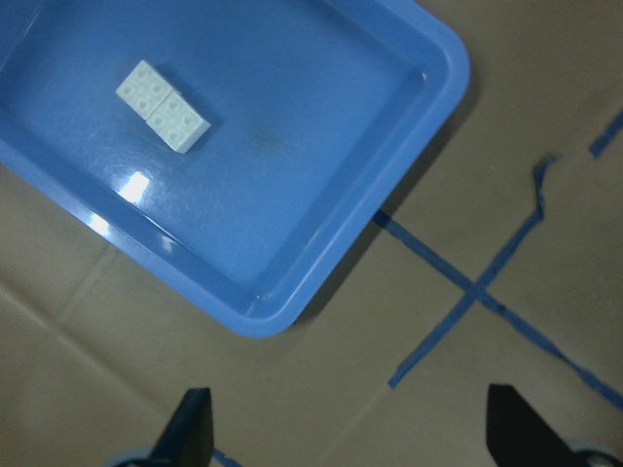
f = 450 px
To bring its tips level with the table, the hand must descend 20 cm.
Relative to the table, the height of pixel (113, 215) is 2 cm.
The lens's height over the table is 35 cm.
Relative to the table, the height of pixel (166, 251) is 2 cm.
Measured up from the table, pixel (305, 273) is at 3 cm.
